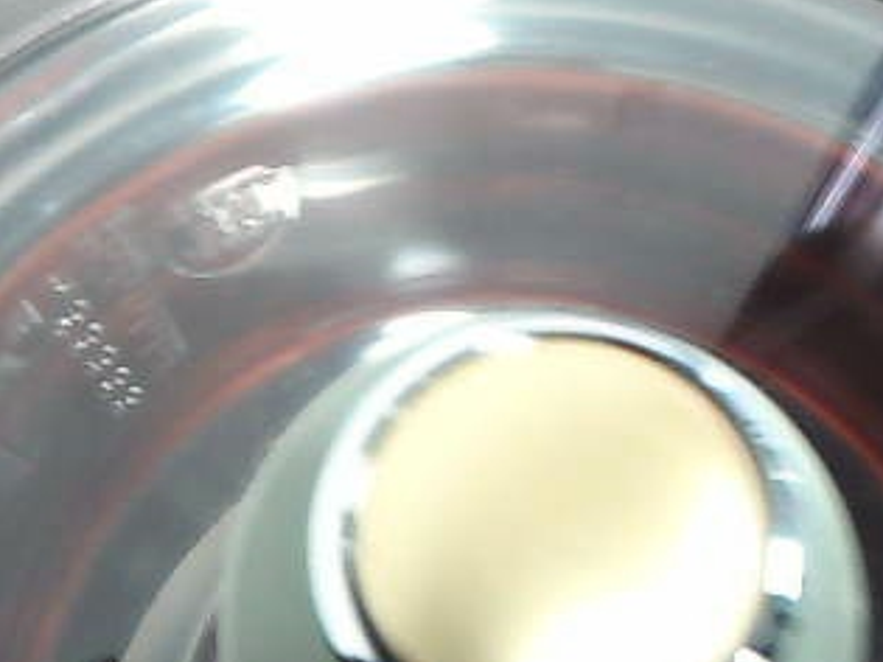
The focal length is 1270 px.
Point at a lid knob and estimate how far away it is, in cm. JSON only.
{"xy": [562, 601], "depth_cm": 11.9}
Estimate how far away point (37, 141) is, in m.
0.191
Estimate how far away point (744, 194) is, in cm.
22.5
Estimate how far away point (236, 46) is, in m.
0.199
